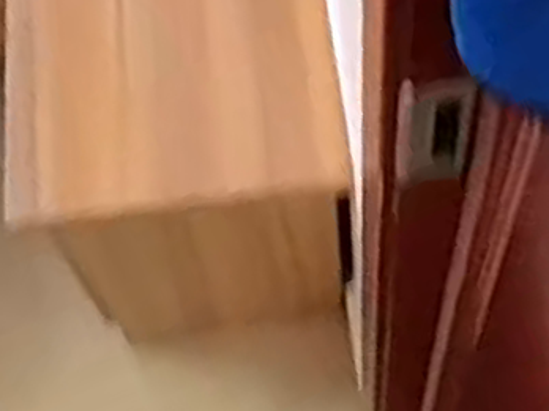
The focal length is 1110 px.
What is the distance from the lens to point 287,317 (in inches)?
56.69

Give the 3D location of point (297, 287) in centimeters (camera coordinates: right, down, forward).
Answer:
(2.9, 10.2, 138.8)

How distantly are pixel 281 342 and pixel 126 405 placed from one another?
9.42 inches

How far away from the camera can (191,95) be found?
1.113 m

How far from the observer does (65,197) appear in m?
1.037

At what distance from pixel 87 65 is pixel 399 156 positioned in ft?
1.946

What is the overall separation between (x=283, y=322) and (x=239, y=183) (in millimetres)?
431

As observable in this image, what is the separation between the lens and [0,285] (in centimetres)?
157.9

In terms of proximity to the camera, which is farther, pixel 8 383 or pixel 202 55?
pixel 8 383

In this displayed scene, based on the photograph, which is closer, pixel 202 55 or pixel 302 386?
pixel 202 55

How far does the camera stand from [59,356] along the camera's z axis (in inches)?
62.07

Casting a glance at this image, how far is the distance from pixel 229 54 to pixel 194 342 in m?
0.495

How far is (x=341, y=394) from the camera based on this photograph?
144.0cm

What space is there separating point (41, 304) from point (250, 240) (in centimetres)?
48.4

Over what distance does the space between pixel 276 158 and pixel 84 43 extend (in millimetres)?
234

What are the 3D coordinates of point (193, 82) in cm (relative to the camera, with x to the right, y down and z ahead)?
(-8.2, -12.4, 112.2)

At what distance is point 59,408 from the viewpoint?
1.547 metres

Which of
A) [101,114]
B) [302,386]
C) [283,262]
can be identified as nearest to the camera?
[101,114]

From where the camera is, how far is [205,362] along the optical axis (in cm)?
149.5

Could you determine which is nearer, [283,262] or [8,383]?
[283,262]

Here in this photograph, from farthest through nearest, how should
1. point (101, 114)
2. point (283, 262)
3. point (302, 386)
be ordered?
point (302, 386), point (283, 262), point (101, 114)

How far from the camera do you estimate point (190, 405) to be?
150.6cm

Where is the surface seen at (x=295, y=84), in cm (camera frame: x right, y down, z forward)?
(2.2, -12.4, 112.9)
